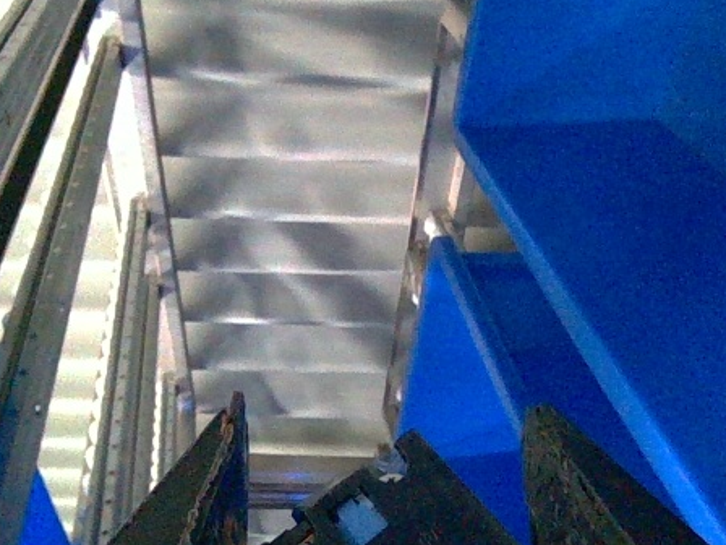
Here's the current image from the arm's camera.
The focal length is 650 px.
nearer the camera? pixel (x=517, y=224) or pixel (x=49, y=205)

Pixel (x=517, y=224)

In three-dimensional space, how far apart are pixel (x=702, y=141) and pixel (x=49, y=205)?

58.8 cm

For this image, is pixel (x=506, y=163) less than 100 cm away from the camera? Yes or no?

Yes

From where this photo was taken, how far away is pixel (x=135, y=49)?

95.3 cm

Quick one: pixel (x=702, y=141) or pixel (x=614, y=540), which is farther out from the camera?

Pixel (x=702, y=141)

How far off is pixel (x=551, y=529) from whoever took this picture?

8.3 cm

how far is it pixel (x=135, y=49) to pixel (x=517, y=224)

74.9 cm

Give an estimate of the distance between pixel (x=551, y=529) and pixel (x=506, y=163).

42.5 cm

